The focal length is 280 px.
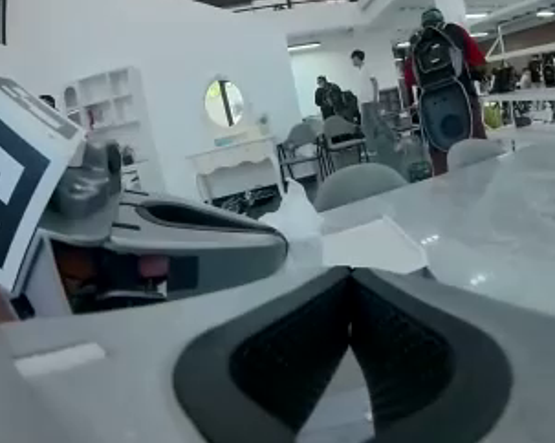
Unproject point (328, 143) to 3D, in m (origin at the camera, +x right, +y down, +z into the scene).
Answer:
(0.605, -0.935, 3.264)

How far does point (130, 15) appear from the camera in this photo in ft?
9.209

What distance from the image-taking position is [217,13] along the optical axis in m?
2.910

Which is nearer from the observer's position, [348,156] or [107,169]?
[107,169]

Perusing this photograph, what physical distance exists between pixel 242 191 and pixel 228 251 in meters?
3.402

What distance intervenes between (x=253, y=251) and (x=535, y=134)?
119.06 inches

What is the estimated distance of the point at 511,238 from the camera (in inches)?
15.05

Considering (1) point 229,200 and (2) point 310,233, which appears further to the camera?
(1) point 229,200

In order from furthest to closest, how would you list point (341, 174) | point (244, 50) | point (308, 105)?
point (308, 105) → point (244, 50) → point (341, 174)

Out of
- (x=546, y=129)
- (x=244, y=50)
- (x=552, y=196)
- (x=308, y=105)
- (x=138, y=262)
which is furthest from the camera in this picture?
(x=308, y=105)

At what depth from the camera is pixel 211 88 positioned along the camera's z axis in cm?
326.9

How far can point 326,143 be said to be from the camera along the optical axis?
326.3 centimetres

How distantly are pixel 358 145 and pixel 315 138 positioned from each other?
2.291ft

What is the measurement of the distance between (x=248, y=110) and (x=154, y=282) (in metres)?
3.534

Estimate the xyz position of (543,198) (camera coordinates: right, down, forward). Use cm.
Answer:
(55.9, -0.9, 43.0)

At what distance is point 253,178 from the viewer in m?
3.452

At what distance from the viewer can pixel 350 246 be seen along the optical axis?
16.55 inches

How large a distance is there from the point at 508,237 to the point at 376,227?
246 millimetres

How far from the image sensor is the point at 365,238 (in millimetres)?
424

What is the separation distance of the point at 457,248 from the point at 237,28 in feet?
11.954

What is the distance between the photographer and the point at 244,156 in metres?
3.243

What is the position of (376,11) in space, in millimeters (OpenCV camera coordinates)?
(1578, -3608, 3667)

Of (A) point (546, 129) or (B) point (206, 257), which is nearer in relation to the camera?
(B) point (206, 257)
